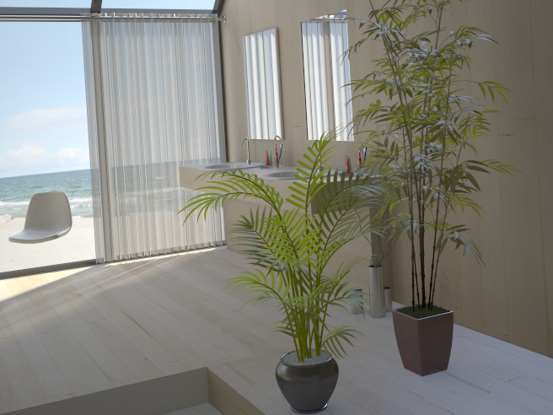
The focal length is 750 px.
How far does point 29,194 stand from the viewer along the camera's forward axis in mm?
16001

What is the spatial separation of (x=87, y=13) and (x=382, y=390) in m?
4.21

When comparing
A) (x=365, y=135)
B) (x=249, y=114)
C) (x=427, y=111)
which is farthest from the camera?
(x=249, y=114)

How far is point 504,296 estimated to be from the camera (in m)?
3.73

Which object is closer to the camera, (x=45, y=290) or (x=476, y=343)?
(x=476, y=343)

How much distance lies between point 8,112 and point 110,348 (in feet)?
41.8

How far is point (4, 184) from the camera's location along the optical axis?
51.9 ft

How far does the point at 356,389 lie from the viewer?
331 centimetres

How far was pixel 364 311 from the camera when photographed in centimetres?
448

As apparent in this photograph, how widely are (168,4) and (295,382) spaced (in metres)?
14.3

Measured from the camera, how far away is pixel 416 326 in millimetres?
3332

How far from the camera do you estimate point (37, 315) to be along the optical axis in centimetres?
495

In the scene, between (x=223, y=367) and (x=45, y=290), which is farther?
(x=45, y=290)

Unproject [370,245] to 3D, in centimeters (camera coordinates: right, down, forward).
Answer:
(57, 23, 457)

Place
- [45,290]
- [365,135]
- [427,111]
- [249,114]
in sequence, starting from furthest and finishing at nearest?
[249,114], [45,290], [365,135], [427,111]

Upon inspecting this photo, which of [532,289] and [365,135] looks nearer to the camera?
[532,289]

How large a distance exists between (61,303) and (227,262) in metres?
1.42

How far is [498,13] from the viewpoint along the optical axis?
11.4ft

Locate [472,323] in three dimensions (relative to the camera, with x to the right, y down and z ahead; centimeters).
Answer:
(104, 61, 399)

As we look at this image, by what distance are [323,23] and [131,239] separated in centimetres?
261

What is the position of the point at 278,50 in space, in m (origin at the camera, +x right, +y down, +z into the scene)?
(0.01, -1.21, 5.70)

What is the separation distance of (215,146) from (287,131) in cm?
117

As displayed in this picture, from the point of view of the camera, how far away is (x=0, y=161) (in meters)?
15.7
